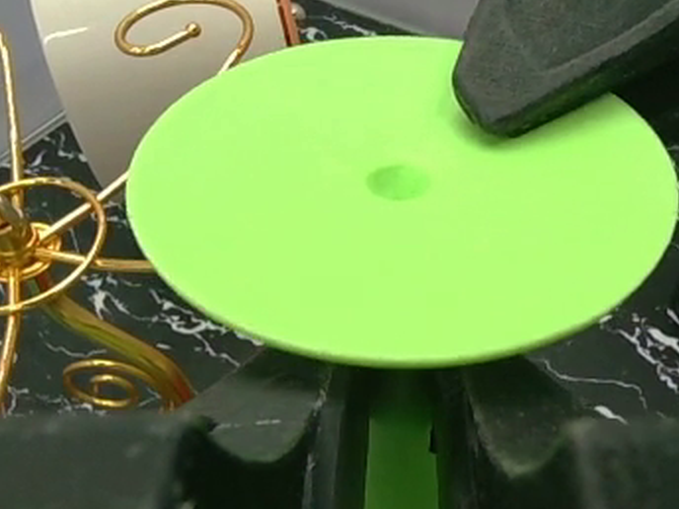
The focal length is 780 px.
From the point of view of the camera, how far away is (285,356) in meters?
0.101

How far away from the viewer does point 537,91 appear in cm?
10.8

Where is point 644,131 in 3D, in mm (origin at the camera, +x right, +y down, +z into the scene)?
(44, -18, 108)

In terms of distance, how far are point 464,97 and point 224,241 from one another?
0.141ft

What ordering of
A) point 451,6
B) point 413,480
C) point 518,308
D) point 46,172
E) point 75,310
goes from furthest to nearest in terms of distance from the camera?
point 451,6 > point 46,172 > point 75,310 > point 413,480 > point 518,308

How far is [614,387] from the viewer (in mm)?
553

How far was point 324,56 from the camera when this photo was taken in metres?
0.128

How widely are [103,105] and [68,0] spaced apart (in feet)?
0.244

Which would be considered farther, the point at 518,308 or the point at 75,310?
the point at 75,310

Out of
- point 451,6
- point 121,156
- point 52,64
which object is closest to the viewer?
point 52,64

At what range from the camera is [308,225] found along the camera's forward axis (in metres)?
0.098

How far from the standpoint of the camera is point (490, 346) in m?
0.084

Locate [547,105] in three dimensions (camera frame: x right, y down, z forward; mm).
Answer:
(30, -22, 109)

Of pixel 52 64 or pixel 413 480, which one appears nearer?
pixel 413 480

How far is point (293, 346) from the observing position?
0.086 meters

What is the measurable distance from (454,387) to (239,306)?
0.027 m

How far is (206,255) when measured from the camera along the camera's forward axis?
94 millimetres

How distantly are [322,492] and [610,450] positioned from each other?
0.043 meters

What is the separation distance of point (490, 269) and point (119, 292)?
600 millimetres

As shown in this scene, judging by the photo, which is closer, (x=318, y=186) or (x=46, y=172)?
(x=318, y=186)

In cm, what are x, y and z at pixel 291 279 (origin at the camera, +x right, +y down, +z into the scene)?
(-0.5, 0.3, 9.1)

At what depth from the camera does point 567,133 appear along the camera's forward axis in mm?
111
